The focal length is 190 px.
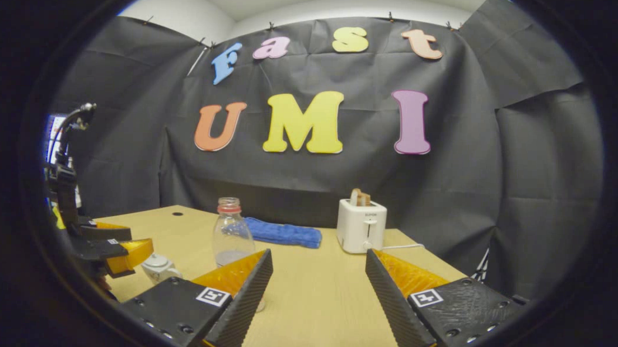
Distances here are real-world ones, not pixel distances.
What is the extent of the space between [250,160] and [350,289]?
0.747m

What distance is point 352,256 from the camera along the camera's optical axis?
524mm

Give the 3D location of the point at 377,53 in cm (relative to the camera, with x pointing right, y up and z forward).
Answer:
(34.6, 71.9, 75.2)

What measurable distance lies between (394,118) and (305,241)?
653 mm

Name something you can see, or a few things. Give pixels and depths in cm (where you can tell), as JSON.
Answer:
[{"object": "water bottle", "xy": [232, 234]}, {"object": "white toaster", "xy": [360, 224], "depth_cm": 51.8}, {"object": "teapot", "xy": [158, 266]}]

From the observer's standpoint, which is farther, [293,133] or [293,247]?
[293,133]

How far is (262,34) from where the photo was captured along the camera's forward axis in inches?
39.24

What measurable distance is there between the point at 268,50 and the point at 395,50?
0.778m

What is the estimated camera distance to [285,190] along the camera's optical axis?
2.693 feet

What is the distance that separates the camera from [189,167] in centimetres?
98.5

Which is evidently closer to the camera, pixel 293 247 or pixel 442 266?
pixel 442 266

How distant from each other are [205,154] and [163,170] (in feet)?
1.588

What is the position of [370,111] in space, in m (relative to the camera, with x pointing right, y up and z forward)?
(0.263, 0.303, 0.741)

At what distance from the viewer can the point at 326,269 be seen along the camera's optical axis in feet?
1.447

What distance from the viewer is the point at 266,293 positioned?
0.313 metres

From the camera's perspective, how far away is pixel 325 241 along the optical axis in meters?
0.658

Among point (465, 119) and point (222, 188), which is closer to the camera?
point (465, 119)

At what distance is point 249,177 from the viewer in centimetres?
86.8
